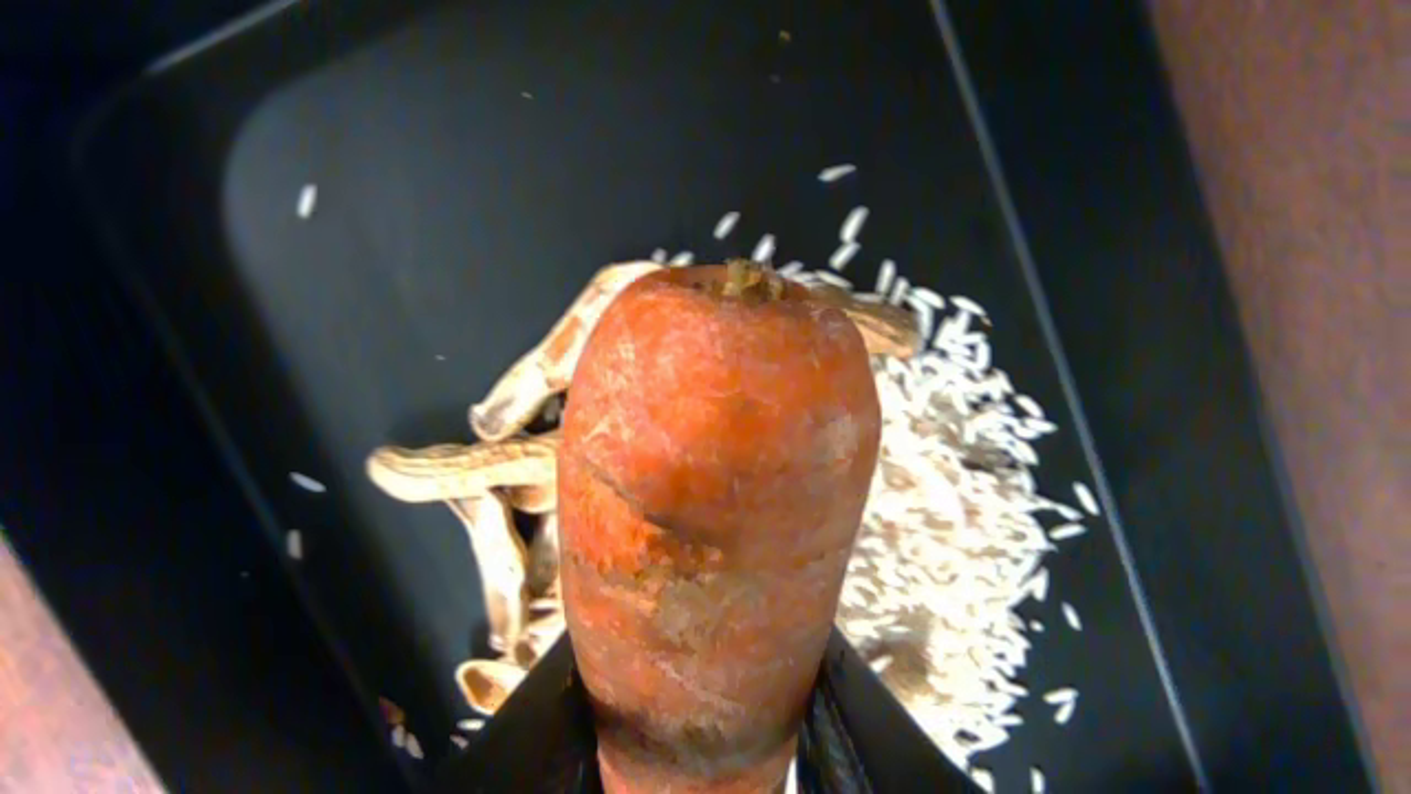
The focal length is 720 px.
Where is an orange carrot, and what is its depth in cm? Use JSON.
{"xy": [711, 530], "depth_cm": 6.4}
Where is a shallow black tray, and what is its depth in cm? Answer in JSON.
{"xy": [267, 290], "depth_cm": 14.5}
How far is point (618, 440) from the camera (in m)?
0.07
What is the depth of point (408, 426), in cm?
15.0
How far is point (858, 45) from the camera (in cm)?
13.6
